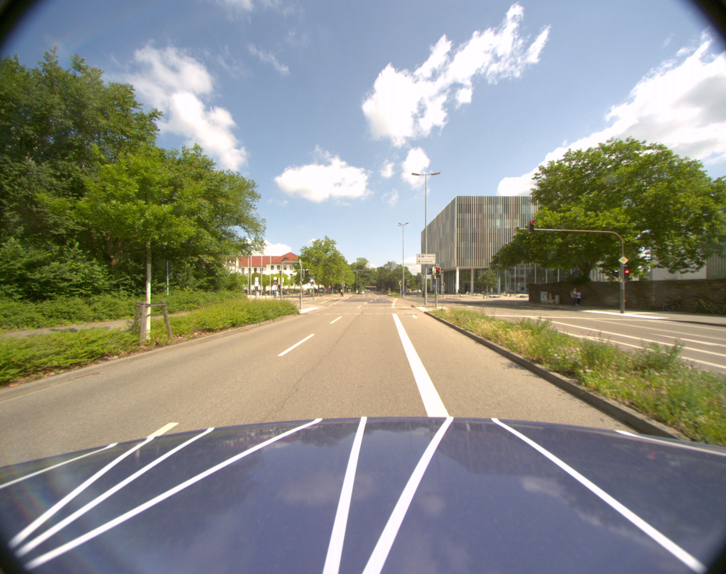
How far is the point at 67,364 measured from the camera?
4.71m

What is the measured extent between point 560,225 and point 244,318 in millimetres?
28144

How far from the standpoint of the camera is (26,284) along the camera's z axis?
9.72 metres

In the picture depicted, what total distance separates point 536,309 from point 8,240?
100 feet

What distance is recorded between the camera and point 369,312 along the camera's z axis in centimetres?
1811

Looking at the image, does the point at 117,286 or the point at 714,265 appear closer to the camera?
the point at 117,286

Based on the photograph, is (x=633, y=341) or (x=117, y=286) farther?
(x=117, y=286)

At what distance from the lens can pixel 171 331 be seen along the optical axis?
7.91 m

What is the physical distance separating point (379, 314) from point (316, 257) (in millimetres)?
40820

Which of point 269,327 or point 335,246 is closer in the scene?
point 269,327

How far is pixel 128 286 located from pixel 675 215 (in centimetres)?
3674

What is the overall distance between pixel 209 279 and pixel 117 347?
1429 centimetres

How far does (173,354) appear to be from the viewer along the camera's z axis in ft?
22.0

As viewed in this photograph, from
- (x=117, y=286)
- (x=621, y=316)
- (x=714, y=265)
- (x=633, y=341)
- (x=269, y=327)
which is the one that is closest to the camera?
(x=633, y=341)

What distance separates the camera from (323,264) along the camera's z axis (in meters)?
52.5

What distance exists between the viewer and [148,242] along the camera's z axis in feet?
20.6

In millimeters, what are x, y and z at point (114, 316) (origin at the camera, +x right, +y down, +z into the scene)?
(-11151, 1186, 11395)

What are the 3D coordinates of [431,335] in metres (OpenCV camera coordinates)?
(2.28, 1.54, 8.66)

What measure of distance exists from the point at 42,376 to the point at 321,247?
52.1 meters

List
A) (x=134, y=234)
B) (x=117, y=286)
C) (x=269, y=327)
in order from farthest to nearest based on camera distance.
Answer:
(x=117, y=286)
(x=269, y=327)
(x=134, y=234)

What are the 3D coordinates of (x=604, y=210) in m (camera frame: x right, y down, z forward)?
(18.99, -6.24, 20.17)

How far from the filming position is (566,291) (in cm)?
2730

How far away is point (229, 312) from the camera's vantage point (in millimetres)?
10457
